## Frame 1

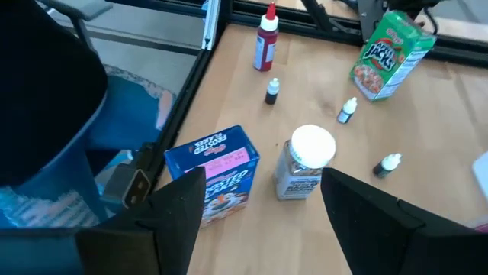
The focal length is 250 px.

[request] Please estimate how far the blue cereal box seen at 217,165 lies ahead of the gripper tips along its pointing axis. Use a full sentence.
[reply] Moving straight along its axis, the tool tip reaches the level of the blue cereal box seen at 217,165 after 8.7 cm.
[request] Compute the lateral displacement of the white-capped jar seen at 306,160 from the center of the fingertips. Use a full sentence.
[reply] Measured left/right from the fingertips, the white-capped jar seen at 306,160 sits 5.1 cm right.
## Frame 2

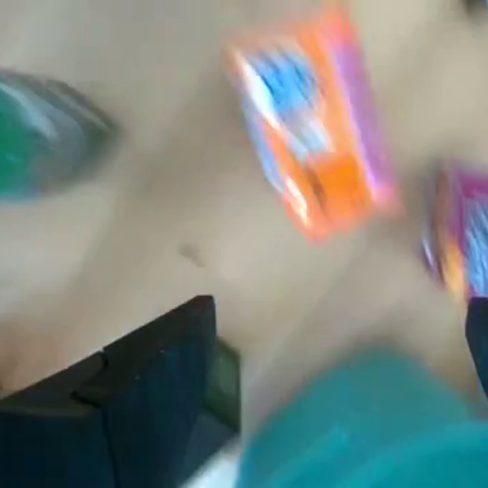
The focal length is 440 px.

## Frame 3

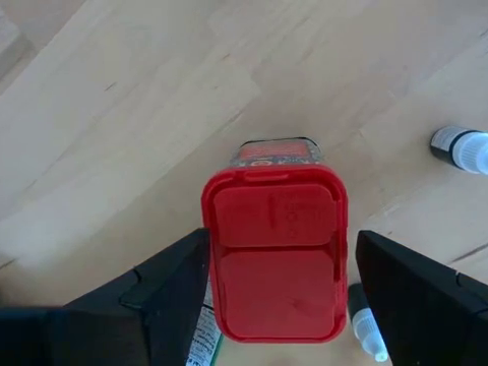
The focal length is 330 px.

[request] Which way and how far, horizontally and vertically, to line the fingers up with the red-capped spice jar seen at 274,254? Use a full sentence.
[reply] In the wrist camera view, aligning the jaws with the red-capped spice jar seen at 274,254 takes a move of 0.2 cm left and 0.4 cm down.
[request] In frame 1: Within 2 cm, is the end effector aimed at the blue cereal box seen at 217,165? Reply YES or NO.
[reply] NO
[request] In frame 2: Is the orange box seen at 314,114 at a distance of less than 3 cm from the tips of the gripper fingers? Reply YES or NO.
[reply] NO
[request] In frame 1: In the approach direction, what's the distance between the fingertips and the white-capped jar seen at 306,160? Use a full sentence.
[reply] The white-capped jar seen at 306,160 lies ahead of the gripper tips, along the gripper axis, by 12.1 cm.
